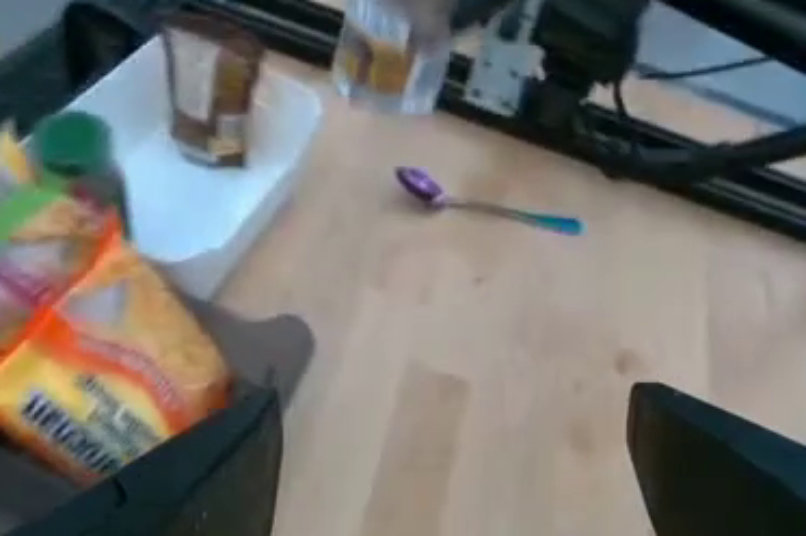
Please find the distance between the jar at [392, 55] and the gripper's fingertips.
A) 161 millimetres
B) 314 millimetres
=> A)
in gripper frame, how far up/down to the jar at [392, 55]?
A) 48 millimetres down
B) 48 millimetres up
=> B)
